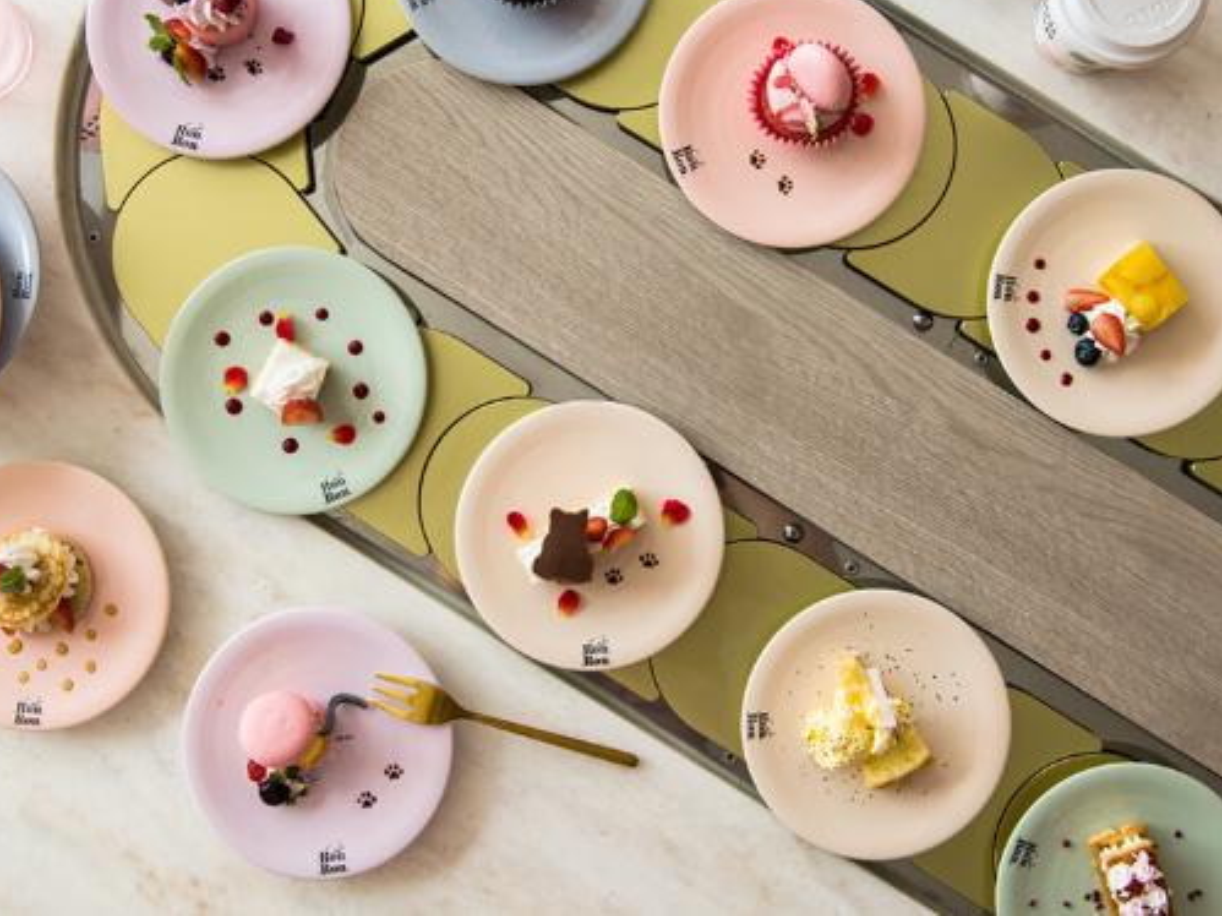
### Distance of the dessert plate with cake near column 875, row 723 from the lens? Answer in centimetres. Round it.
100

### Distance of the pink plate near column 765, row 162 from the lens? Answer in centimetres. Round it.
104

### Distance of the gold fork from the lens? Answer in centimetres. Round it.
103

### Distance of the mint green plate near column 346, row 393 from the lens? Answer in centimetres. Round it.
104

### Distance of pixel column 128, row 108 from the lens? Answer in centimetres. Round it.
105

